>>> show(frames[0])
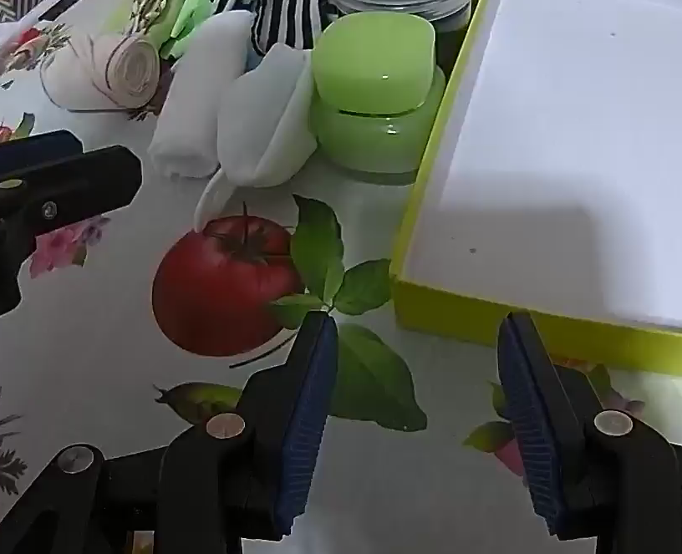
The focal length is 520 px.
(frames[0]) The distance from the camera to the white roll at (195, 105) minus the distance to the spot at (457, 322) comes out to 6 centimeters.
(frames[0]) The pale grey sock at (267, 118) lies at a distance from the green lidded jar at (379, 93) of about 5 centimeters.
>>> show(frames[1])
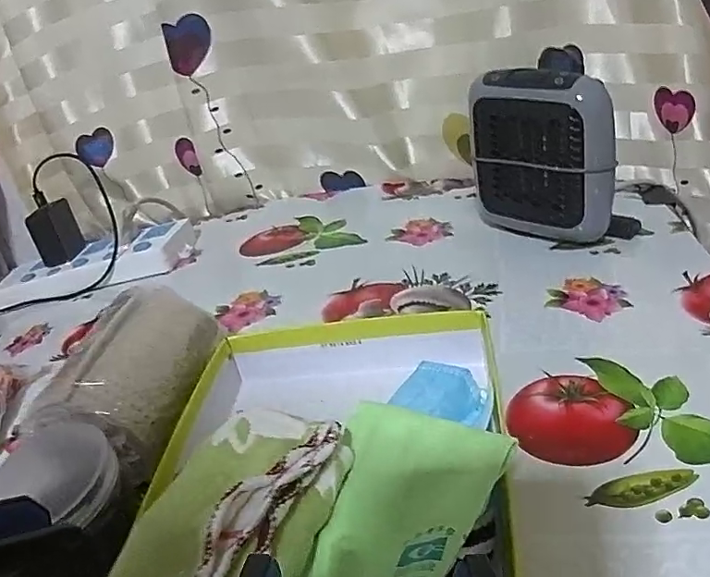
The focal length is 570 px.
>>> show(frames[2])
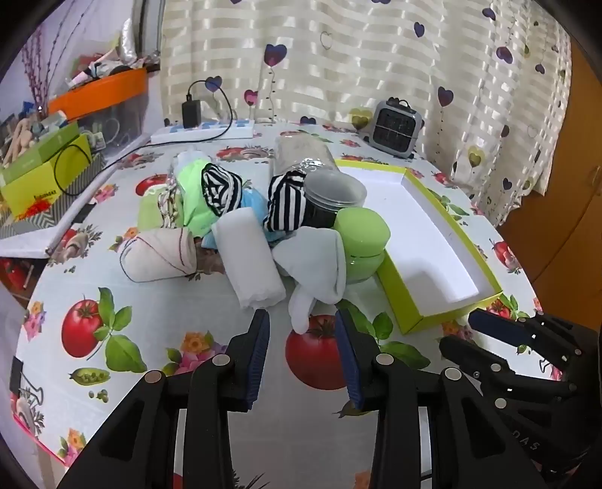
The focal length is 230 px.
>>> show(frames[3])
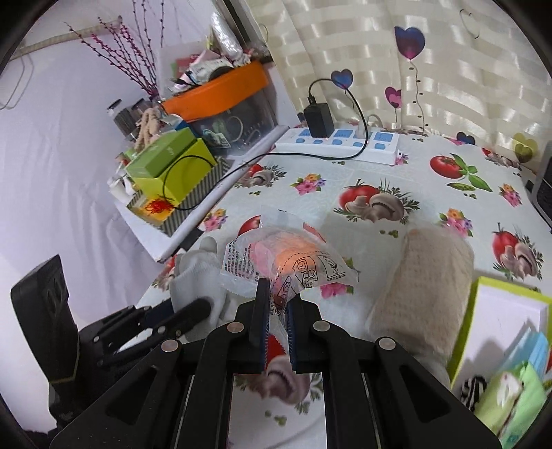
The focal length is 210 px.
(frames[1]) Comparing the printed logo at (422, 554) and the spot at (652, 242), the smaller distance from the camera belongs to the printed logo at (422, 554).
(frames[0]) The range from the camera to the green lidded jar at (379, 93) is 18 centimeters.
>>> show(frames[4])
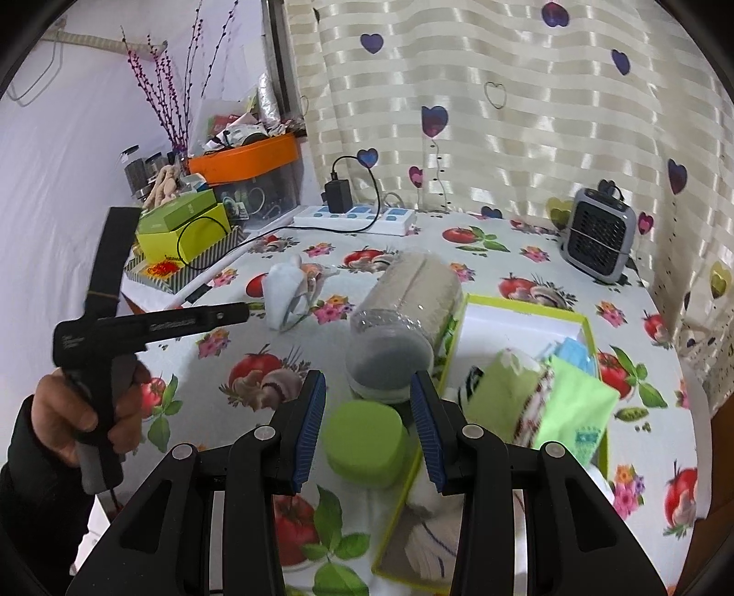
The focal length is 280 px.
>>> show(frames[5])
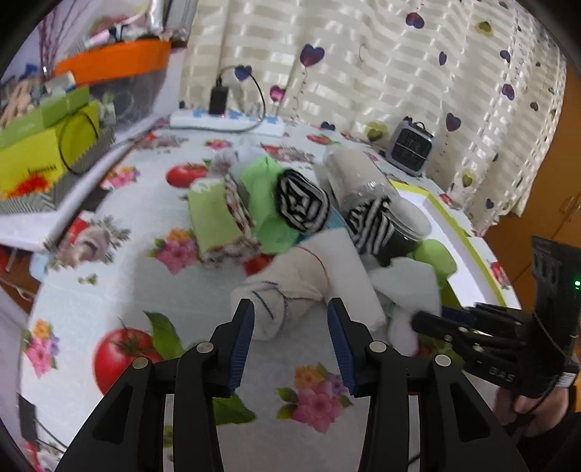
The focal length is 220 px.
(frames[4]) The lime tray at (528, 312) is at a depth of 28 centimeters.
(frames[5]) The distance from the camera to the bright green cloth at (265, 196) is 23 centimeters.
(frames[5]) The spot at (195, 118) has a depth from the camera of 39 centimeters.
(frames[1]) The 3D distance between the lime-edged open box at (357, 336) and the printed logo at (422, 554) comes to 17 centimeters.
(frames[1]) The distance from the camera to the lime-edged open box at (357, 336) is 32 centimeters.
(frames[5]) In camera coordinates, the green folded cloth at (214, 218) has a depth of 19 centimeters.
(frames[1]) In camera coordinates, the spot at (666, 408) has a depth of 26 centimeters.
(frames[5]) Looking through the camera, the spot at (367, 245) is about 22 centimeters away.
